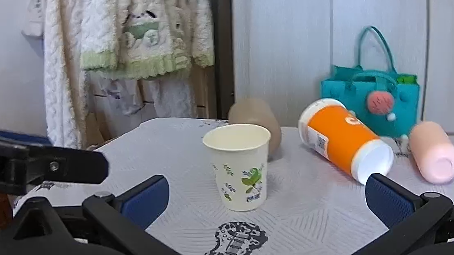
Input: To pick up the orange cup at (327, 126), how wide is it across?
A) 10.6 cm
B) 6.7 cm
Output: B
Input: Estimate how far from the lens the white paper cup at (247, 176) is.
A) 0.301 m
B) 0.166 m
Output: A
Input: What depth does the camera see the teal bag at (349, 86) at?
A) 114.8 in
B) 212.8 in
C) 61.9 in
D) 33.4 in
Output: D
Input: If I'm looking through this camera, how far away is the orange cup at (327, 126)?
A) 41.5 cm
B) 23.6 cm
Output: A
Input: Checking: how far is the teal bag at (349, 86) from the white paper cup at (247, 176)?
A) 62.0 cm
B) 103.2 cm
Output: A
